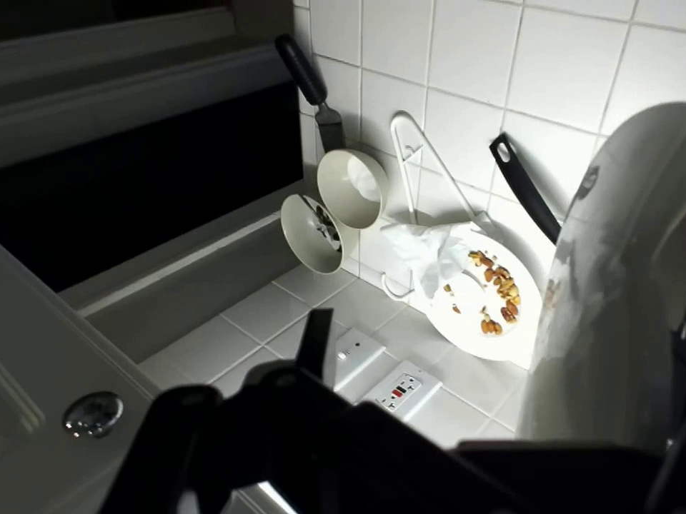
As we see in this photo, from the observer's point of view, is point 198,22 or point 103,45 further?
point 198,22

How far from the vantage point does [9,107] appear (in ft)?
5.03

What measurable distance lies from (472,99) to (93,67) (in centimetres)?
168.4

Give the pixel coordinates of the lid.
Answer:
[611,300]

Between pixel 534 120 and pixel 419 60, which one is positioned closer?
pixel 534 120

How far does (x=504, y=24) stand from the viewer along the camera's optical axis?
1.849 ft

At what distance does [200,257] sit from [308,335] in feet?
2.96

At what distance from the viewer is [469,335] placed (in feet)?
2.58

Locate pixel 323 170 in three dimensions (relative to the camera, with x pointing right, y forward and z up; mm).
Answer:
(-29, 794, 131)

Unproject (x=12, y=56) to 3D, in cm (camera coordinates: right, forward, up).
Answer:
(-102.7, 171.7, 62.8)

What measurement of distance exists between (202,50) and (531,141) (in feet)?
5.85

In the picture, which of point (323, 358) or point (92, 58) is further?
point (92, 58)

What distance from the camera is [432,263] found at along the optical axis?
727mm

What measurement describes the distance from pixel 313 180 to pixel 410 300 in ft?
0.86

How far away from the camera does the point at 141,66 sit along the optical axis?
1902 mm

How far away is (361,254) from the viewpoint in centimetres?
91.1

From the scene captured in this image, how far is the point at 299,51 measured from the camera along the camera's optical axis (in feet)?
2.45

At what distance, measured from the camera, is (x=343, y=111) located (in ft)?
2.60
